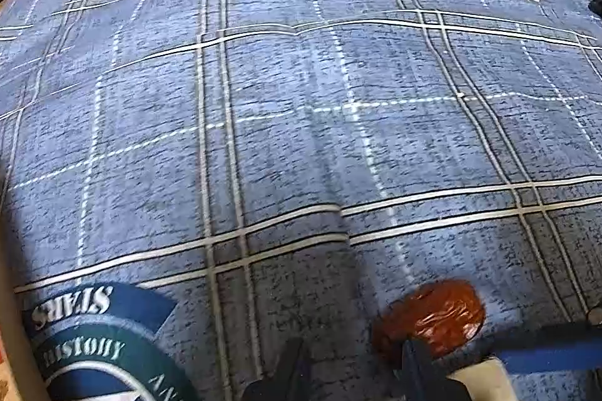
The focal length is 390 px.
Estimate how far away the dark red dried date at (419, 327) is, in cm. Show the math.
True span ≈ 4.4 cm
Edge pixels: (377, 351), (477, 296)
Apparent span = sqrt((477 - 377)^2 + (351 - 296)^2) = 114 px
Depth = focal length * true span / apparent span = 390 * 4.4 / 114 = 15.1 cm
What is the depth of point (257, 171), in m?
0.18
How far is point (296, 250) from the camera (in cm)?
16.3
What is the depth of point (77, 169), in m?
0.17
